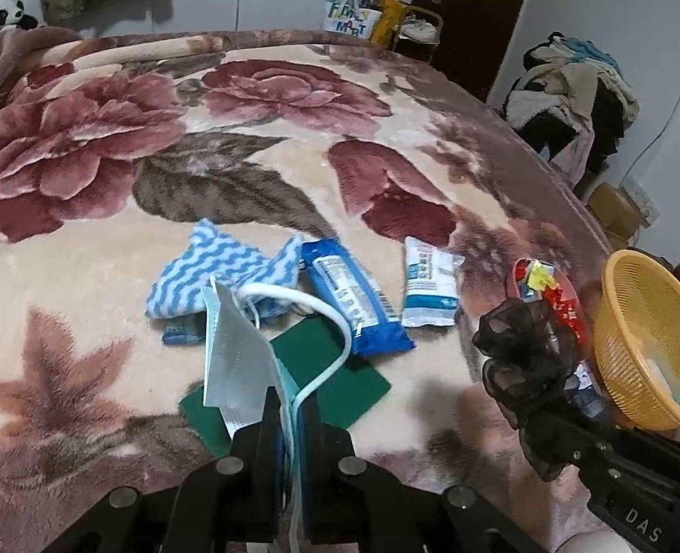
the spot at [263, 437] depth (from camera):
8 centimetres
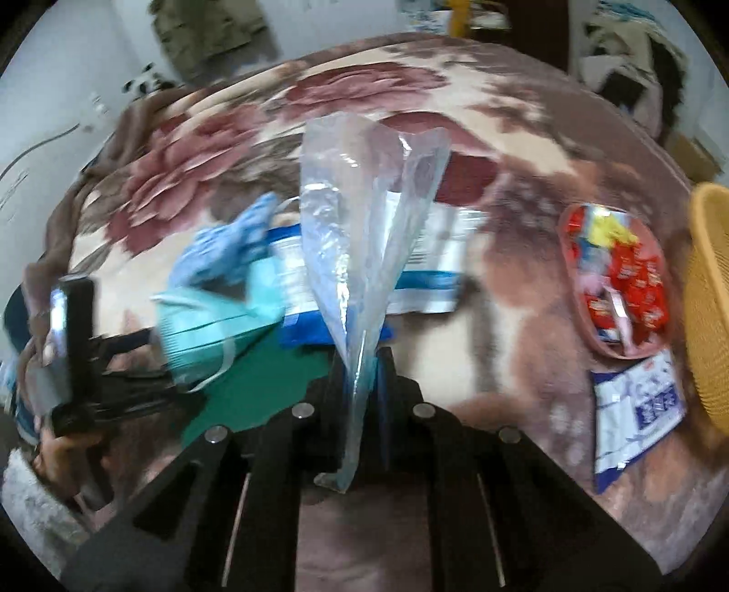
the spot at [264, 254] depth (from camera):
24 centimetres
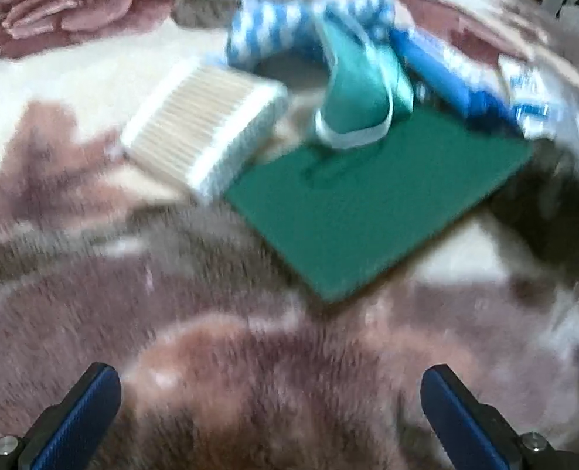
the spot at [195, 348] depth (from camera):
13 centimetres
